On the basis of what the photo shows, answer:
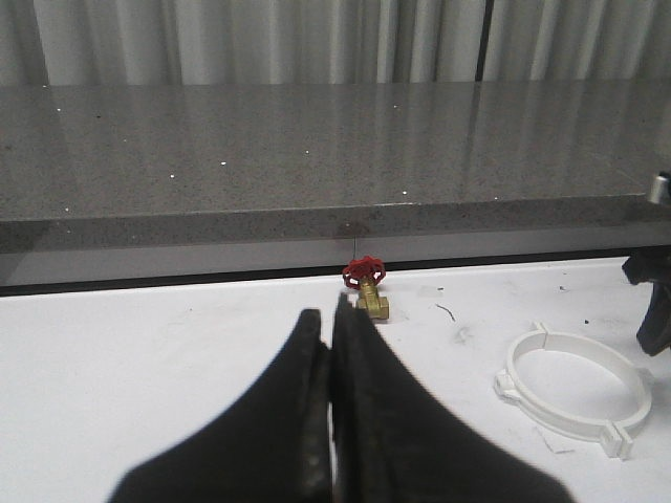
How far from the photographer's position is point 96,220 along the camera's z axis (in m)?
0.570

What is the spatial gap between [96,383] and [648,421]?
491 mm

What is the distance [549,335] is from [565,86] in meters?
0.826

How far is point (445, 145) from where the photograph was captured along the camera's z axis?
0.792 metres

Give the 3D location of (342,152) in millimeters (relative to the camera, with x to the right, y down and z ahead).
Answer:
(9, -112, 760)

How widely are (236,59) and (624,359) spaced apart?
95.5 centimetres

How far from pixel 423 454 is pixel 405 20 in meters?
1.191

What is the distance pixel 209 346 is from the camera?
52.4 centimetres

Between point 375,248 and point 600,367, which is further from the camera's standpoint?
point 375,248

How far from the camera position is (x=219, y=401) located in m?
0.460

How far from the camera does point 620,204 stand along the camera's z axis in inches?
25.14

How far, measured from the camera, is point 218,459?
0.062 meters

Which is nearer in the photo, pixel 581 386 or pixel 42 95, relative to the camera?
pixel 581 386

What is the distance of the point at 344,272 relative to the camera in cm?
60.0

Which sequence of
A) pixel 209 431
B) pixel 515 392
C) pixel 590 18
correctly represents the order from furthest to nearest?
1. pixel 590 18
2. pixel 515 392
3. pixel 209 431

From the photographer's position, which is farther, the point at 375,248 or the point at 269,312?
the point at 375,248

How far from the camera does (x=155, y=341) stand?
530mm

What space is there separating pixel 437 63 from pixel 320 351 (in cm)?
119.0

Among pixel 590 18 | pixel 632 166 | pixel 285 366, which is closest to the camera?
pixel 285 366

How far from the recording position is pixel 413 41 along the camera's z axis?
3.787ft

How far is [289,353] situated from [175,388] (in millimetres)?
419

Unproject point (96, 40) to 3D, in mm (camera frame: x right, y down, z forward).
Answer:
(-506, -397, 1095)

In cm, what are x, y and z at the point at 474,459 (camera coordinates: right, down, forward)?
(1.7, 2.8, 6.4)
